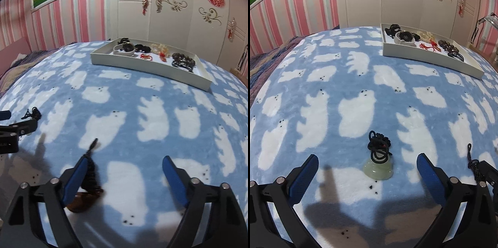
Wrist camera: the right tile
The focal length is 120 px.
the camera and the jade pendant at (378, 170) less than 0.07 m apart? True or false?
false
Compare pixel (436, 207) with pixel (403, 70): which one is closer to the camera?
pixel (436, 207)
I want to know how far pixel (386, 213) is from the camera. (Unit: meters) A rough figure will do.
0.10 m
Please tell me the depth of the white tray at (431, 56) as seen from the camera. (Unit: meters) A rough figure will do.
0.23 m
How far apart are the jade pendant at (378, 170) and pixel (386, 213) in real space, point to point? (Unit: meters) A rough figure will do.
0.05 m
